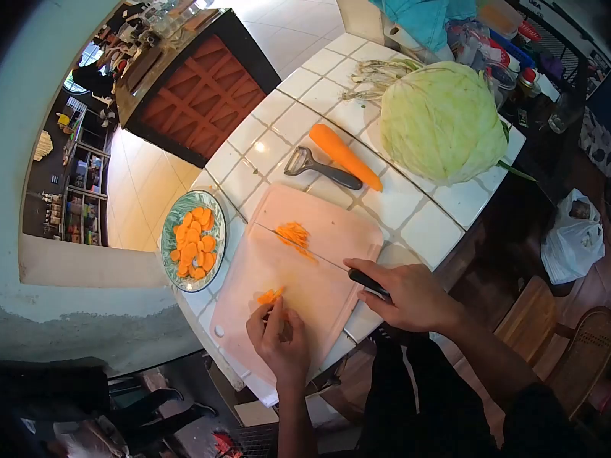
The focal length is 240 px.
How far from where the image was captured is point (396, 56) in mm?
383

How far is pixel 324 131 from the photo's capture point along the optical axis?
0.39m

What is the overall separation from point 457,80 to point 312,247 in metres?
0.33

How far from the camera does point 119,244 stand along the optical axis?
2101 mm

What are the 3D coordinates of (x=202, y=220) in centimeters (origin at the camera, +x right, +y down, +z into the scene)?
(-22.2, -1.8, 47.1)

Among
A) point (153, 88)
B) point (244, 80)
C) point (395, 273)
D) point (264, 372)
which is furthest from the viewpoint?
point (244, 80)

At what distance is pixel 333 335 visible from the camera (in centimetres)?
35.1

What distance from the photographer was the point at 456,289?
1.09m

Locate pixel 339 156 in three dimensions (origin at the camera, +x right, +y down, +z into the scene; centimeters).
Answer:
(5.6, -12.1, 37.6)

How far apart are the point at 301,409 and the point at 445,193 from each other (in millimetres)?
428

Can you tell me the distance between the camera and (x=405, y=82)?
253 mm

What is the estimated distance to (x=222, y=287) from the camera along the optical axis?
0.44 metres

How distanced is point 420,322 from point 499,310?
137.6 centimetres

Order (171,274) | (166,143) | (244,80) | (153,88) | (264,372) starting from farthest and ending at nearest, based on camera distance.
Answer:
(244,80)
(166,143)
(153,88)
(171,274)
(264,372)

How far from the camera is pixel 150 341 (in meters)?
0.62

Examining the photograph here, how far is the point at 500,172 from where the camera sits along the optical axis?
0.29m

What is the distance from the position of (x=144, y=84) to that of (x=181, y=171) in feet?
3.89

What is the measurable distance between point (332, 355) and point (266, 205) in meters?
0.29

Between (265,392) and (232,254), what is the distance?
0.940 feet

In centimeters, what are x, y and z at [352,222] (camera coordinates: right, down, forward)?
(7.4, -1.0, 36.6)

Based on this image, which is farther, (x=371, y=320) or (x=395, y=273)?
(x=371, y=320)

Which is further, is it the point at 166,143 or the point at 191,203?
the point at 166,143

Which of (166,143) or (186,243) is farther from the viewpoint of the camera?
(166,143)
